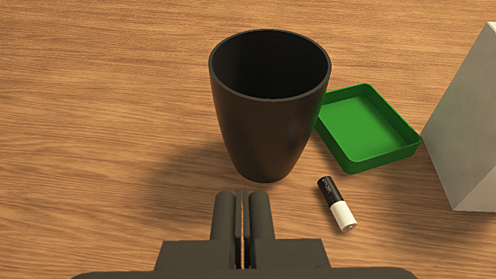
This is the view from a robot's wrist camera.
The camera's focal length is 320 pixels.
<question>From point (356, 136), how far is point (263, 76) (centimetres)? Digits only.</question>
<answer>12.5</answer>
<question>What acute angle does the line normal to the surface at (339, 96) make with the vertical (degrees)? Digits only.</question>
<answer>89</answer>
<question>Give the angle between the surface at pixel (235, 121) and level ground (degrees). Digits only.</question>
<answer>87</answer>
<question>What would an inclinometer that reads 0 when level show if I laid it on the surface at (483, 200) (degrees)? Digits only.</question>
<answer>90</answer>
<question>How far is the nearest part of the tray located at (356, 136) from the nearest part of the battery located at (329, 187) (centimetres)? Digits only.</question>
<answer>2.1</answer>
